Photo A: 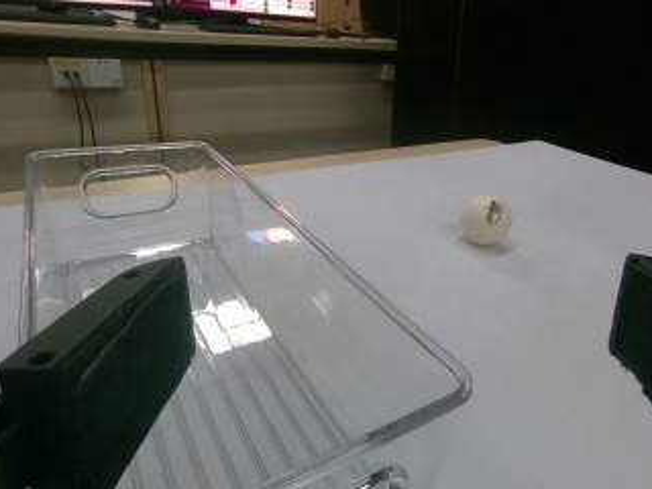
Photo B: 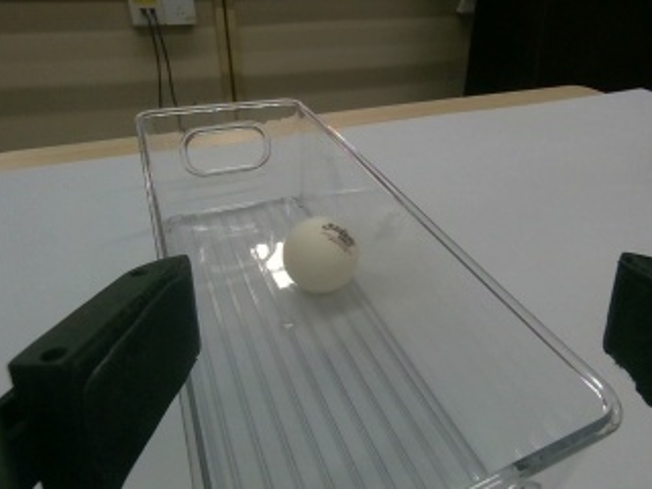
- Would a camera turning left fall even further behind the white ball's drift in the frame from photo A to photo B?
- No
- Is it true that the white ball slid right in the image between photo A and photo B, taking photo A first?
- No
